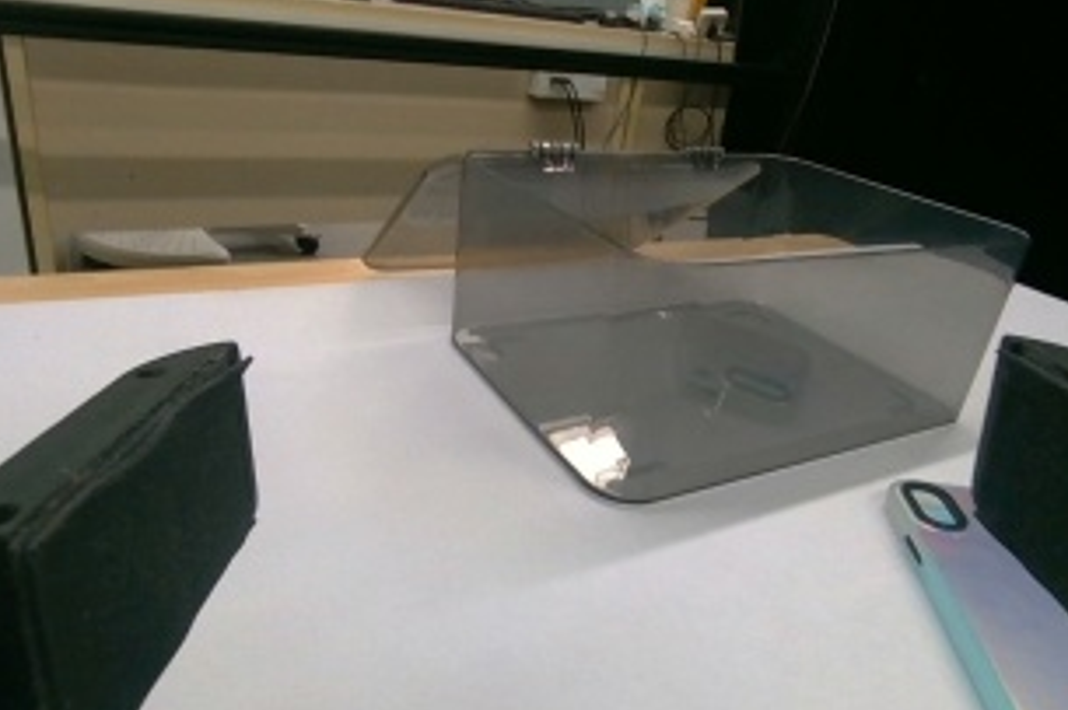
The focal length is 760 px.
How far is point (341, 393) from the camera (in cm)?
33.9
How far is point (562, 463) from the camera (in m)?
0.31
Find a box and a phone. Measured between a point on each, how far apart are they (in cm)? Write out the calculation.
Box: at (730, 309), depth ≈ 26.7 cm
Phone: at (1055, 694), depth ≈ 22.6 cm
Offset across the image ≈ 14.5 cm
Depth offset = 26.7 − 22.6 = 4.1 cm
Distance = √(offset across the image² + depth offset²) = √(14.5² + 4.1²) = 15.1 cm
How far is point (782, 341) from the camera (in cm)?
28.9
